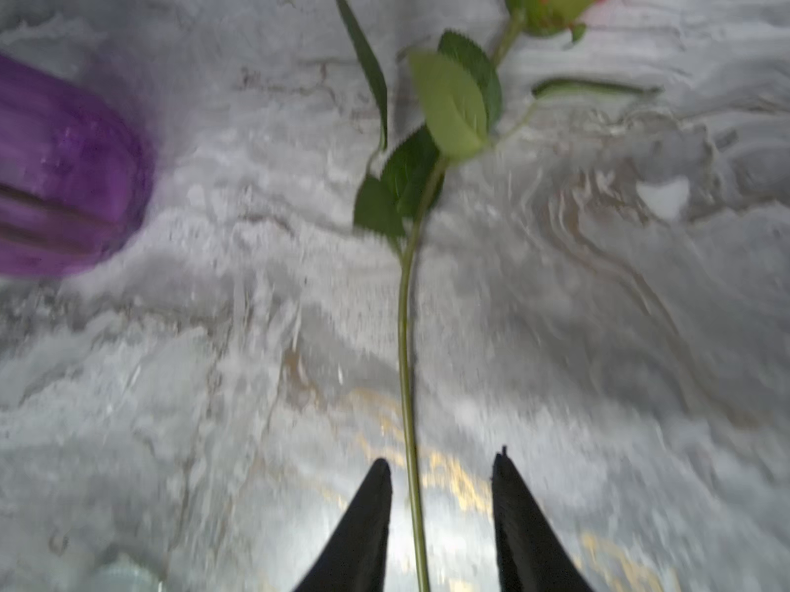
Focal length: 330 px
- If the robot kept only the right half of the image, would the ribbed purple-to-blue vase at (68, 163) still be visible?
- no
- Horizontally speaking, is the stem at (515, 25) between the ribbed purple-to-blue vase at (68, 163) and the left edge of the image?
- no
